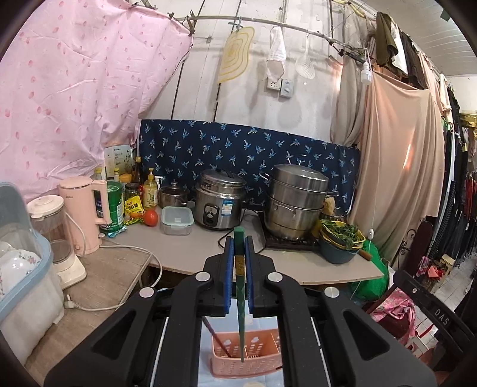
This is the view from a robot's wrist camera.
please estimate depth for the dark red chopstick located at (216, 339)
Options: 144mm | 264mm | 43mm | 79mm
264mm
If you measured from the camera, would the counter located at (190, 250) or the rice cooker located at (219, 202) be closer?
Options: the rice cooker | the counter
the counter
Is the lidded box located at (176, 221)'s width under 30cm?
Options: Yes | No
Yes
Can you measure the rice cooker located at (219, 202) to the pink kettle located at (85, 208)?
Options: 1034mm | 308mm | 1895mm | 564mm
564mm
